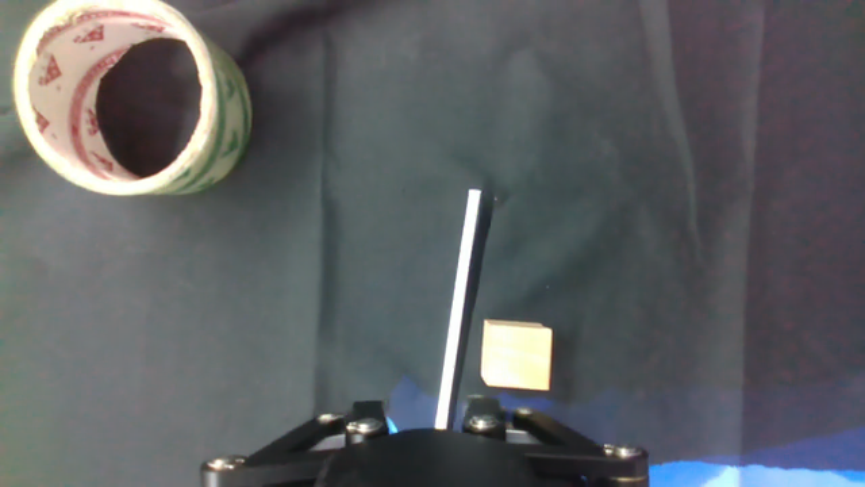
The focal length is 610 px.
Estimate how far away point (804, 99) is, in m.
0.331
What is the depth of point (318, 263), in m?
0.322
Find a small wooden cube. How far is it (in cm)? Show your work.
Pixel: (519, 355)
Opposite edges: (482, 352), (552, 357)
Span in pixels = sqrt((552 - 482)^2 + (357 - 352)^2) = 70 px
Real span ≈ 3.4 cm
Depth = focal length * real span / span in pixels = 610 * 3.4 / 70 = 29.6 cm
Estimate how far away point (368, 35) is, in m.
0.327
